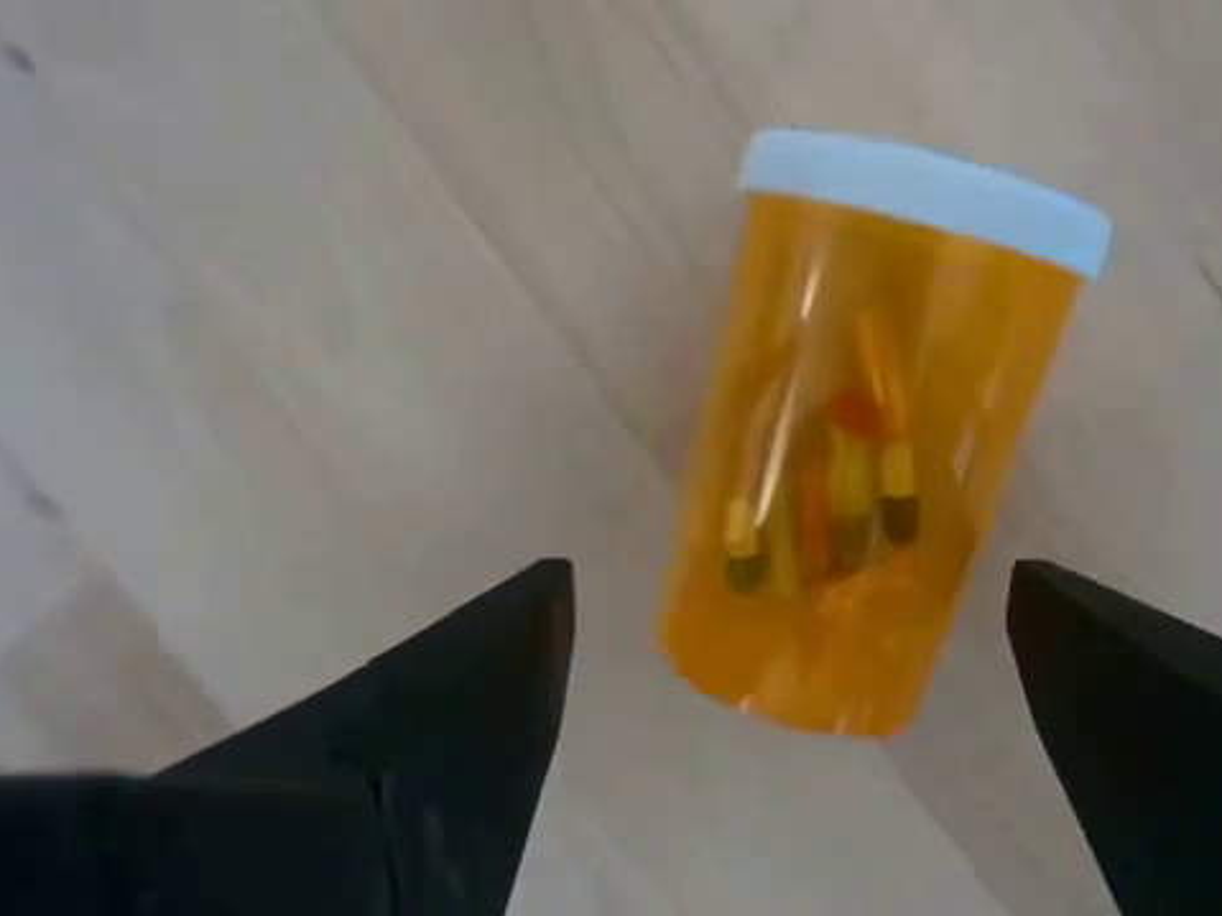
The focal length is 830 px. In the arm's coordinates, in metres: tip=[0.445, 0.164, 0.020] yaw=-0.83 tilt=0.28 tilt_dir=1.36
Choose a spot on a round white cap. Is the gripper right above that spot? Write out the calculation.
Round white cap: pixel (909, 182)
Spot straight below the gripper: (806, 583)
Gap right in the image: about 0.013 m
Gap up in the image: about 0.052 m
Image right, in the arm's axes = (cos(yaw), sin(yaw)) = (cos(-0.83), sin(-0.83)) = (0.675, -0.738)
Image up, in the arm's axes = (-sin(yaw), cos(yaw)) = (0.738, 0.675)
Move = gap right * image right + gap up * image up = 0.013 * (0.675, -0.738) + 0.052 * (0.738, 0.675) = (0.047, 0.026) m
Goal = tip + move = (0.445, 0.164) + (0.047, 0.026) = (0.492, 0.190) m
Distance to move = sqrt(0.047^2 + 0.026^2) = 0.054 m
Lined up (within 0.02 m)? 0.054 >= 0.02, so no
